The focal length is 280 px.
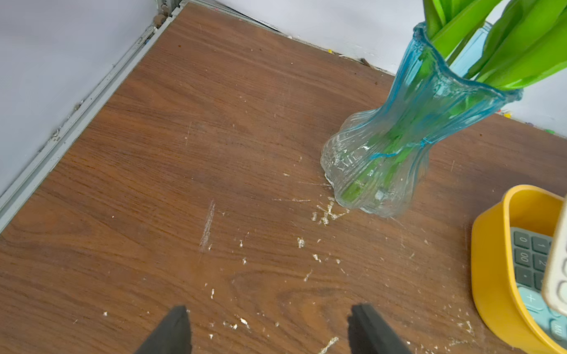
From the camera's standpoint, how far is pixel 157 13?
46.0 centimetres

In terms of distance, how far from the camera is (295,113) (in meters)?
0.397

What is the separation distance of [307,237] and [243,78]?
235 millimetres

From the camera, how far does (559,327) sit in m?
0.316

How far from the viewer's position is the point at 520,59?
17.6 cm

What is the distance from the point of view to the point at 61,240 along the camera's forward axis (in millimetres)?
264

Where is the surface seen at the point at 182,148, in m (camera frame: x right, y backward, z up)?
(-0.126, -0.335, 0.033)

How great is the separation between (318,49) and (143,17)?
29.4 centimetres

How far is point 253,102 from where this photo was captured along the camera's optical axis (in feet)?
1.280

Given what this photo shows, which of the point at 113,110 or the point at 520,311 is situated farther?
the point at 113,110

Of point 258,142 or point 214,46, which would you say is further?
point 214,46

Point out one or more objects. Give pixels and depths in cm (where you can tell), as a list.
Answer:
- box [490, 261]: 30.9 cm
- blue glass vase [395, 140]

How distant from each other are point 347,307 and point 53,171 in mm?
342

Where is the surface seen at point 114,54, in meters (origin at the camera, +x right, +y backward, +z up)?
(-0.258, -0.398, 0.175)

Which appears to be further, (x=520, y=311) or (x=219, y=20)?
(x=219, y=20)

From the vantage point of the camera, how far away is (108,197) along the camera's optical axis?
29.1 centimetres

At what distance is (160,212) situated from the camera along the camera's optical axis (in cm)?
29.6

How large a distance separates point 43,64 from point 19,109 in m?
0.054
